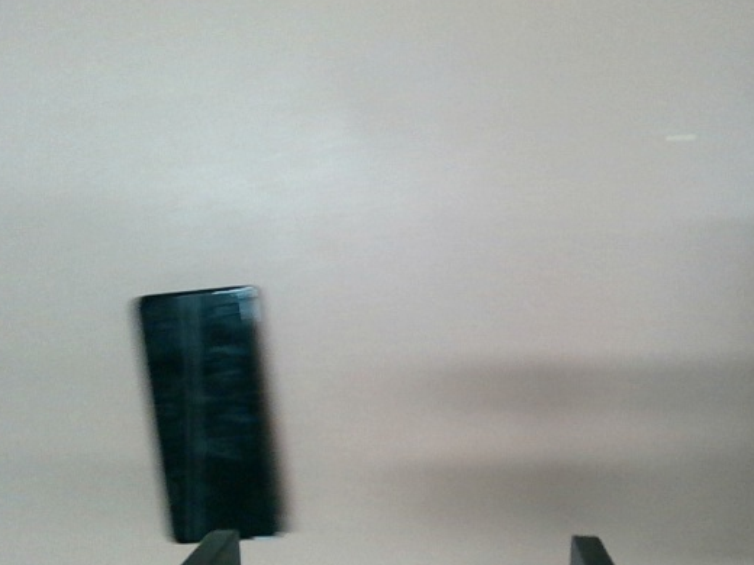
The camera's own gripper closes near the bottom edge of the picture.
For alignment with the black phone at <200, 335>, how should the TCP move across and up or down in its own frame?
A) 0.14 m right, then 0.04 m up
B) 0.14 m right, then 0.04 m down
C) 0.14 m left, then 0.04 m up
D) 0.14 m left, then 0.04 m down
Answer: C
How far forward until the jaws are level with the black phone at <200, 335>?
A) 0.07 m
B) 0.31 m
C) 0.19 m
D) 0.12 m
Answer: C
